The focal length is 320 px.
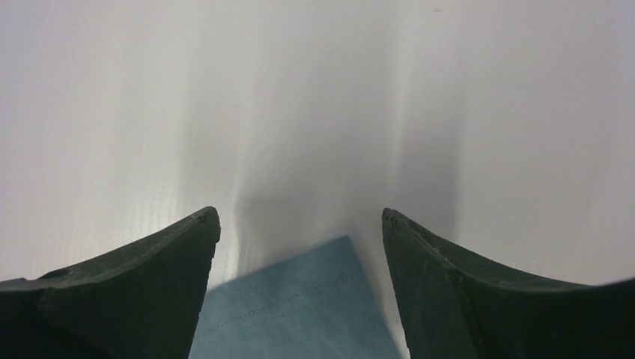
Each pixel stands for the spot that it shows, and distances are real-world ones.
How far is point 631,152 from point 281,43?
16.3 centimetres

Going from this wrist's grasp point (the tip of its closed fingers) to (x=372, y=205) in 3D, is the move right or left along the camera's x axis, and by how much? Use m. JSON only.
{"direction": "right", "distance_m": 0.033}

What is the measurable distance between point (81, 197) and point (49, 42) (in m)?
0.094

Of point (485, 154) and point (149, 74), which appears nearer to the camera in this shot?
point (485, 154)

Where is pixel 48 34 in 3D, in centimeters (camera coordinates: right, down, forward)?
(-15.6, -8.4, 18.6)

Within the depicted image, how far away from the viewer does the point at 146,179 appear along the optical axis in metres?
0.172

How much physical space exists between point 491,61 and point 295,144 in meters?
0.098

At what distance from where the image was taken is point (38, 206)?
0.600ft

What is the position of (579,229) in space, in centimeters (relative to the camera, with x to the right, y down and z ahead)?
(11.3, 2.2, 13.6)

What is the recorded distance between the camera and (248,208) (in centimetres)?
16.1

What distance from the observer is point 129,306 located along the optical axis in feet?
0.250

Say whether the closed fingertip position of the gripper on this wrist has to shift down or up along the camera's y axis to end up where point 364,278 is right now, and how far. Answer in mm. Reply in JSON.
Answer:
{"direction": "down", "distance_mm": 29}

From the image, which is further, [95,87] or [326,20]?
[95,87]

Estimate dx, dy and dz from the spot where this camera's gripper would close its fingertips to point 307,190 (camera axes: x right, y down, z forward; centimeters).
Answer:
(0.3, -1.2, 0.7)

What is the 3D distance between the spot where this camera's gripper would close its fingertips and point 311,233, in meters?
0.012

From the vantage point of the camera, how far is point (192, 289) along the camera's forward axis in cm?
11.4

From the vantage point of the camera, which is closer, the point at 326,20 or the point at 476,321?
the point at 476,321

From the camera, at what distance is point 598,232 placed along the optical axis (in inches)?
5.29

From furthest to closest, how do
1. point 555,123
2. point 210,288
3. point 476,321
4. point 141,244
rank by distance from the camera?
1. point 210,288
2. point 555,123
3. point 141,244
4. point 476,321

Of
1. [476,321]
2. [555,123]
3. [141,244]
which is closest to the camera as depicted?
[476,321]

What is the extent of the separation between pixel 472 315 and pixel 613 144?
0.125 metres

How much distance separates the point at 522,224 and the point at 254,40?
15.4cm

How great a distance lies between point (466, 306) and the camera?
0.220 ft

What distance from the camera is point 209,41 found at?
0.552ft

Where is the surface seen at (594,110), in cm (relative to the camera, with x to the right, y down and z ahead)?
(12.0, -2.9, 13.6)

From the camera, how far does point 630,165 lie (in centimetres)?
13.3

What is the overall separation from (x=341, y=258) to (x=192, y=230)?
70 mm
